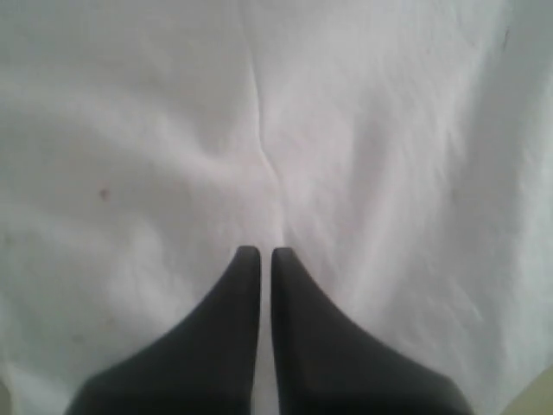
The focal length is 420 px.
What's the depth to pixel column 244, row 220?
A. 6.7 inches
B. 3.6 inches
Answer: A. 6.7 inches
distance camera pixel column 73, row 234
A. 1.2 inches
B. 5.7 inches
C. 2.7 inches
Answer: B. 5.7 inches
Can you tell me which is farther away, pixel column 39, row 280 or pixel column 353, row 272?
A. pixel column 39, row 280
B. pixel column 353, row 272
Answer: B. pixel column 353, row 272
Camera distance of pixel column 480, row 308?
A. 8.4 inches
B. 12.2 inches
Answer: A. 8.4 inches
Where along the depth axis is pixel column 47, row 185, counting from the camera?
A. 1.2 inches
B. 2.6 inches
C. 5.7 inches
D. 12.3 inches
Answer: C. 5.7 inches
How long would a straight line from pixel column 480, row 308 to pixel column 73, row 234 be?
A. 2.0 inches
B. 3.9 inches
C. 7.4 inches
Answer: C. 7.4 inches
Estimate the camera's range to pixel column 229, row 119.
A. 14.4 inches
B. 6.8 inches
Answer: B. 6.8 inches
